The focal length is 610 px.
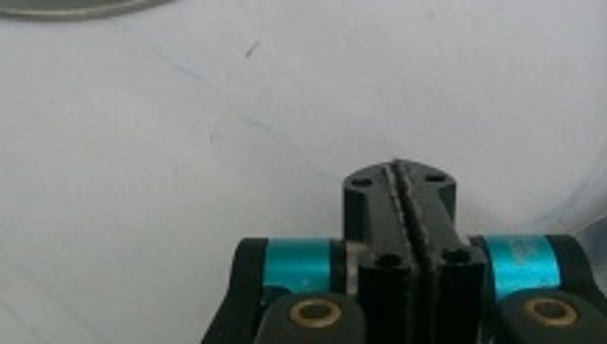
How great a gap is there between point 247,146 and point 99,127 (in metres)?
0.032

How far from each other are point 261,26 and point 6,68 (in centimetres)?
5.6

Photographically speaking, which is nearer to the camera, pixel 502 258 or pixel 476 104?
pixel 502 258

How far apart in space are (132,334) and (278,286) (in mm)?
48

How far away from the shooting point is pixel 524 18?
0.134 meters

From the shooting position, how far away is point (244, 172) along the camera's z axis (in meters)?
0.126

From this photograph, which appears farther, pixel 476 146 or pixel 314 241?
pixel 476 146

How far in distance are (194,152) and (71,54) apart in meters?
0.037

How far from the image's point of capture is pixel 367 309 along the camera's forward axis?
0.074 meters

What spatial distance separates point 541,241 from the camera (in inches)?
3.18

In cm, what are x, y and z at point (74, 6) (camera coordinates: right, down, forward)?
(-5.0, -3.6, 13.7)

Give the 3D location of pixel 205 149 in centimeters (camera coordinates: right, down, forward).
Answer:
(-2.0, -0.5, 12.8)

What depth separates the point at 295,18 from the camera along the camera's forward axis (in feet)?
0.448

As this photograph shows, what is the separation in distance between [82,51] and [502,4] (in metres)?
0.094

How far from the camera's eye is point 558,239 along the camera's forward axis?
0.267 feet

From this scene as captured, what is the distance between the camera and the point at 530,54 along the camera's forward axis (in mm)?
131

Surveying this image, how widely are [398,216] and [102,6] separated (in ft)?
0.289

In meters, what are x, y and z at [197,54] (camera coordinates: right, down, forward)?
(-0.023, -0.026, 0.135)

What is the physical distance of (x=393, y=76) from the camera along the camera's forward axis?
0.429 ft

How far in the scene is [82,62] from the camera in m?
0.136
